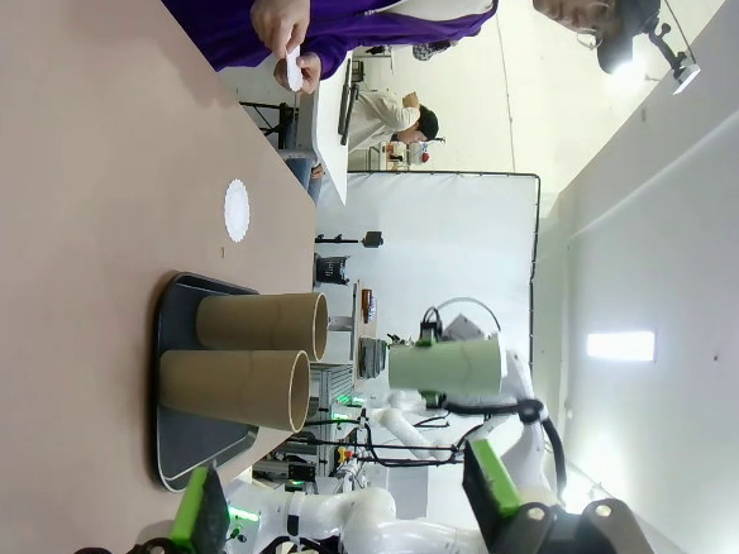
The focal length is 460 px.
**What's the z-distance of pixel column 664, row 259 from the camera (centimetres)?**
282.5 cm

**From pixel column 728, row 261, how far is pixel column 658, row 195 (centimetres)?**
95.2 cm

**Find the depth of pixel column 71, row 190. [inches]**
12.2 in

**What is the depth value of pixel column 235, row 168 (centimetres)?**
67.3 cm

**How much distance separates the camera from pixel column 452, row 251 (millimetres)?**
3458 mm

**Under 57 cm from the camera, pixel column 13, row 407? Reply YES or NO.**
YES

